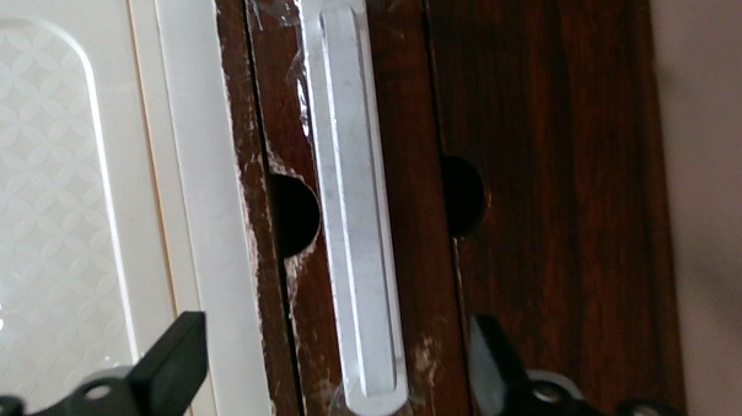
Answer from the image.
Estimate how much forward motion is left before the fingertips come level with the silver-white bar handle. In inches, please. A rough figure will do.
The axial distance from the jaws to the silver-white bar handle is 2 inches.
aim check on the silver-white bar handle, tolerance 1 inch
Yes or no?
Yes.
